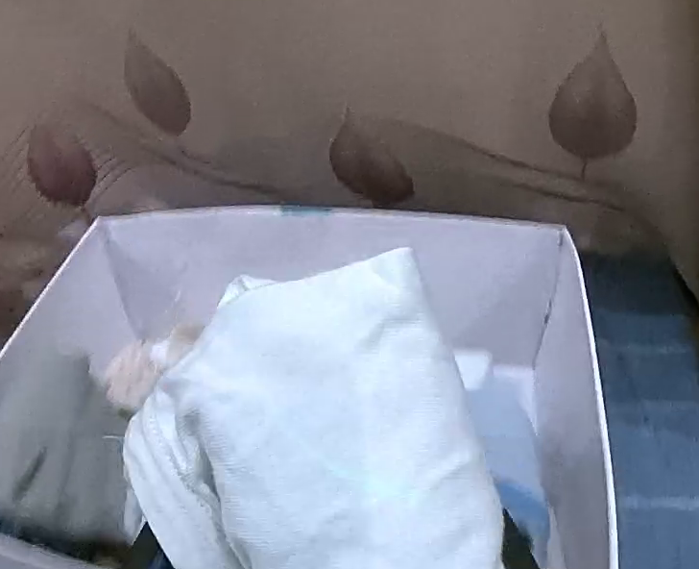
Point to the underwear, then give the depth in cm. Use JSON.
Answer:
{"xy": [333, 484], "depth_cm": 8.5}

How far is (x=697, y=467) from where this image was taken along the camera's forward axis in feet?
1.023

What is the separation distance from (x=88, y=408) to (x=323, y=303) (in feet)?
0.634

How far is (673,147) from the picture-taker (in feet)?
1.069

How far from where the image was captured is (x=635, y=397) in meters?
0.359

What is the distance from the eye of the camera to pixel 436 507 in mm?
86

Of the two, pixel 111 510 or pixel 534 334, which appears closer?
pixel 111 510

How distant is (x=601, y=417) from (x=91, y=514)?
21.6 cm

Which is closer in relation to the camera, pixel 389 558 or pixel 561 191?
pixel 389 558

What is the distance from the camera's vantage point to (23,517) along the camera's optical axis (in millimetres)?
209

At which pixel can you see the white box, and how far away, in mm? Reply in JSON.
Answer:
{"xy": [583, 388], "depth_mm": 249}

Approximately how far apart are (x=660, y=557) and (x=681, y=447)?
8.2cm

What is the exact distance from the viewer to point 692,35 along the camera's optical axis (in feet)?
0.883

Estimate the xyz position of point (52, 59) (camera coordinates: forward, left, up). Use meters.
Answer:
(0.385, 0.219, 0.177)

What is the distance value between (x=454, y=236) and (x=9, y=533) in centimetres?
27.8

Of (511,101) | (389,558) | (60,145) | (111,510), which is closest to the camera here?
(389,558)

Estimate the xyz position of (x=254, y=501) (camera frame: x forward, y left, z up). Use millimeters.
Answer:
(84, 14, -32)

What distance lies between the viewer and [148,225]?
1.199 ft

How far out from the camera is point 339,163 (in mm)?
414
